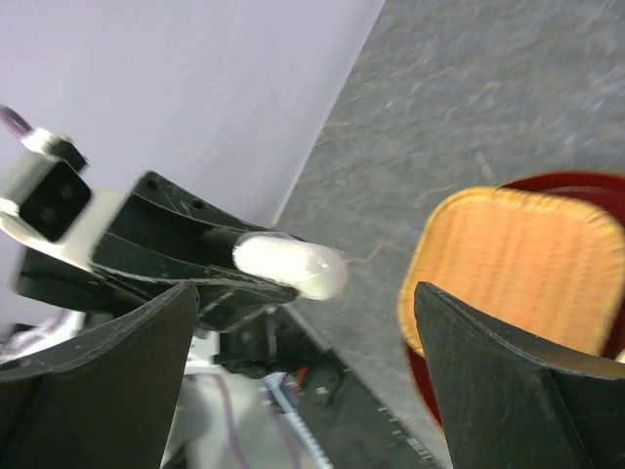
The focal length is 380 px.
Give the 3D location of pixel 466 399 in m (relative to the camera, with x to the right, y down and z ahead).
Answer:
(0.041, 0.043, 0.100)

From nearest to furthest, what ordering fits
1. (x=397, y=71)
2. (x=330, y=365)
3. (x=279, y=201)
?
(x=330, y=365) < (x=397, y=71) < (x=279, y=201)

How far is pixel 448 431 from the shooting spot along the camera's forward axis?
0.11 m

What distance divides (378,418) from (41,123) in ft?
2.10

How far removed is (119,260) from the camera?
0.23m

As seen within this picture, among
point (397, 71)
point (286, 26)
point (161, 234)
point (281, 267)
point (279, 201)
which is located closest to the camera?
point (281, 267)

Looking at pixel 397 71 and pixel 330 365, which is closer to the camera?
pixel 330 365

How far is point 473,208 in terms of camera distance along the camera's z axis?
43.0 cm

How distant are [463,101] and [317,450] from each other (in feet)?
1.72

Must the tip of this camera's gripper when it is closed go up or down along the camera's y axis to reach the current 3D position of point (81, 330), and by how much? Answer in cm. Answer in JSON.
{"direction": "down", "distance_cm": 7.2}

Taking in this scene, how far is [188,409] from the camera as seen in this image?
0.82 metres

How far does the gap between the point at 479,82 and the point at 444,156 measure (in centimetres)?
10.8

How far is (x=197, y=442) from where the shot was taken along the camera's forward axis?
76.2cm

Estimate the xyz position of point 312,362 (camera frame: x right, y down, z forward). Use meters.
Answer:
(0.002, 0.191, 0.572)

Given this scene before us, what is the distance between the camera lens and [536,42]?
46.2 cm

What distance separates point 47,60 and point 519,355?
691 millimetres

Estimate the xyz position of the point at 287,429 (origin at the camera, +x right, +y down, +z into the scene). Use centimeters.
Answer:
(-3.6, 29.9, 58.5)

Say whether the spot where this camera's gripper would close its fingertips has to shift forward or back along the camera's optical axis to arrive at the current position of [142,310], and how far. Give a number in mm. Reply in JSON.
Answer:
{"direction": "back", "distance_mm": 38}

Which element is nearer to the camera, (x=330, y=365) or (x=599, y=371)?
(x=599, y=371)

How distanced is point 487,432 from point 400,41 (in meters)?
0.69

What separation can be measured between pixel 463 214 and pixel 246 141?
47.0cm

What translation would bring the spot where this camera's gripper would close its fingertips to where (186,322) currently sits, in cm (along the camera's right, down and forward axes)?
(-4.2, 1.0, -1.5)

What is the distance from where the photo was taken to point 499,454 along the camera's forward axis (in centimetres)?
8.3

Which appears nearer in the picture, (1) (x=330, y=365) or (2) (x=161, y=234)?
(2) (x=161, y=234)

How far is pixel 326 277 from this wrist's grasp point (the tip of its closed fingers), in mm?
53

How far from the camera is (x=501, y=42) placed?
499mm

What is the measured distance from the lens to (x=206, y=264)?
0.26 metres
